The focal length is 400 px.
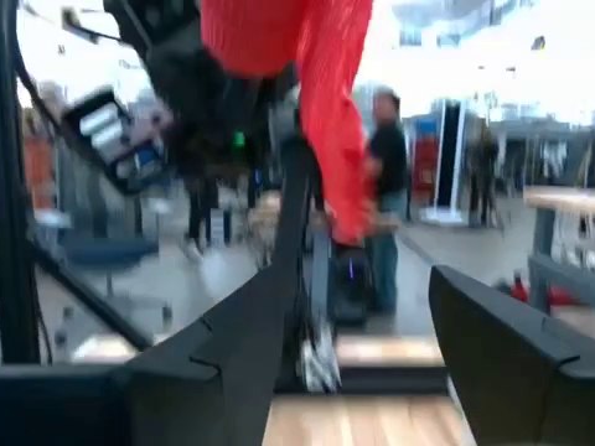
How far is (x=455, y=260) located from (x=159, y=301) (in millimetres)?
3101

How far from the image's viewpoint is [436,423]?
0.527 m

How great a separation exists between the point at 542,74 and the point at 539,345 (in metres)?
5.264

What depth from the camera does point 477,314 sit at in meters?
0.078

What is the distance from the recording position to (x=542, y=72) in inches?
167.36

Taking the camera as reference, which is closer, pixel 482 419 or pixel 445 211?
pixel 482 419

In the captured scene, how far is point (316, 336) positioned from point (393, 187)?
2.107m

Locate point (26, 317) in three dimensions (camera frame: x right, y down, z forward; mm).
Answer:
(-371, 130, 567)

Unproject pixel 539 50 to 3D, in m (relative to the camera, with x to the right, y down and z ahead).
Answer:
(2.706, -1.931, 4.241)

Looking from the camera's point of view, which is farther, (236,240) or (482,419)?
(236,240)

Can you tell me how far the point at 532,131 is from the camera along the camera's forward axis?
4.471 metres

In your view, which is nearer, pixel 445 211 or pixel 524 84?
pixel 445 211

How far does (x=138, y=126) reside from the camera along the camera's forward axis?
223 mm

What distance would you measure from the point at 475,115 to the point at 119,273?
4.225m

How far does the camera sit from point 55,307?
2.912m

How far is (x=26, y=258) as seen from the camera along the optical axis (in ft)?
1.804

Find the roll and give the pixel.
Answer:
(279, 36)

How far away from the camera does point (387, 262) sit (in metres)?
2.873
